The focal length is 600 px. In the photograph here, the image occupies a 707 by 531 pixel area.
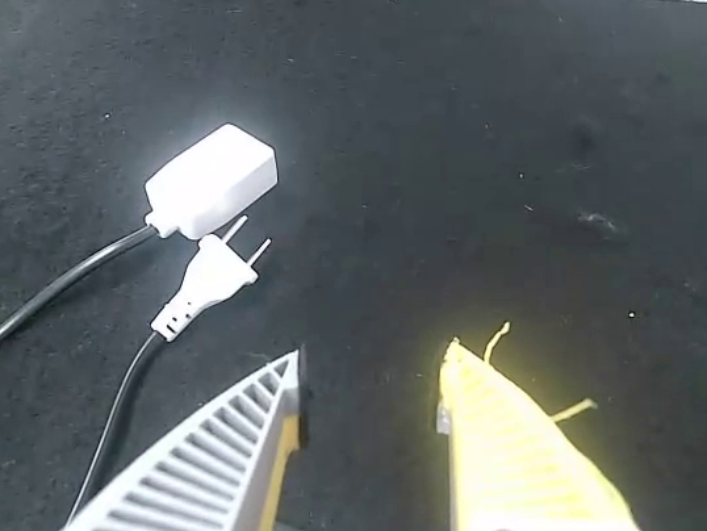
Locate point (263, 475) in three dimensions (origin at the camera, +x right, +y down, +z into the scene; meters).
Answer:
(-0.014, 0.034, 0.097)

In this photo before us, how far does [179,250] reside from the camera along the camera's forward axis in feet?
0.758

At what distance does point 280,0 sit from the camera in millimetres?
345

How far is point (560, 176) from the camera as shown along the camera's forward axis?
0.887ft

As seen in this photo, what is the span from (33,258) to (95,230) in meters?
0.024

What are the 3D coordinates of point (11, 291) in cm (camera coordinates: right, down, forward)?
(-12.2, 0.9, 21.6)

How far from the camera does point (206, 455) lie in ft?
0.304

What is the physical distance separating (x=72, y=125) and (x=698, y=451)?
27.9 centimetres

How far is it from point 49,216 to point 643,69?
0.303m

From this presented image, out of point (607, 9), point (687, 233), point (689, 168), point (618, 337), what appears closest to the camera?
point (618, 337)

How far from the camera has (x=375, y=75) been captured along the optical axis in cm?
30.8

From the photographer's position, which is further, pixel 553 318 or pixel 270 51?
pixel 270 51

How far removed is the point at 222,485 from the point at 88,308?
5.82 inches

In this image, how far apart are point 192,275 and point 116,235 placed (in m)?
0.046

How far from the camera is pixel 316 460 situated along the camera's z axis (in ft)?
0.614

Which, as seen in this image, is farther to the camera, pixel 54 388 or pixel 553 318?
pixel 553 318

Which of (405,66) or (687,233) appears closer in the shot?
(687,233)

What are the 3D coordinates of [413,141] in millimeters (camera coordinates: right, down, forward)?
(28, -58, 280)

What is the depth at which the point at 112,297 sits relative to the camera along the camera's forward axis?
0.712 ft

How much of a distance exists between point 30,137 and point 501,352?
0.219m

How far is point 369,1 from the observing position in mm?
350

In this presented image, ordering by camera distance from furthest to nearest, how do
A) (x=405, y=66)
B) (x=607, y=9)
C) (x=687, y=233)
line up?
(x=607, y=9), (x=405, y=66), (x=687, y=233)

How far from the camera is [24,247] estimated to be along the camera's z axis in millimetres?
228
